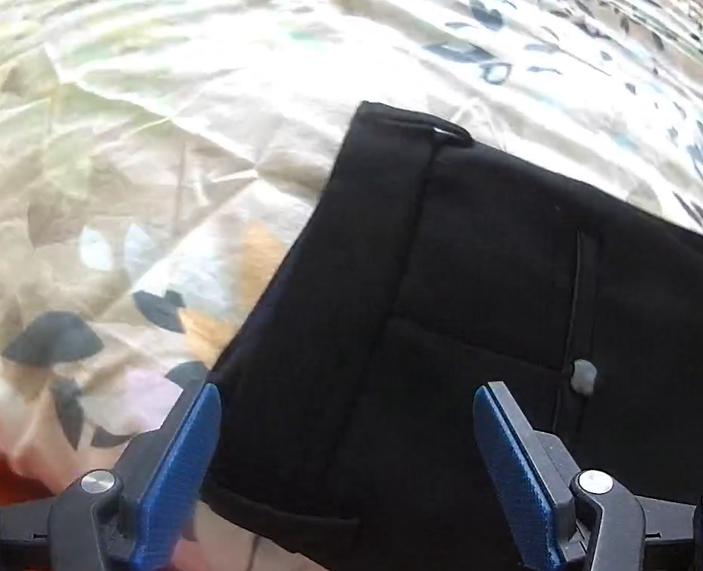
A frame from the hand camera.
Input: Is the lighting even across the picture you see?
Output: No, brighter toward the top
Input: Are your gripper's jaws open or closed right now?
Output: Your question is about my jaws, and they are open.
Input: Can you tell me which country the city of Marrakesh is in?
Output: Morocco
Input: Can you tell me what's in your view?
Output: A black garment with a pale button lies on a floral-patterned fabric, with my two blue-padded gripper fingers in front of it.
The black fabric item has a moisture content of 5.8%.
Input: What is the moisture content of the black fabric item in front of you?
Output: 5.8%
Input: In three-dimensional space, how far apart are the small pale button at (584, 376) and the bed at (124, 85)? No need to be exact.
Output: 11 inches
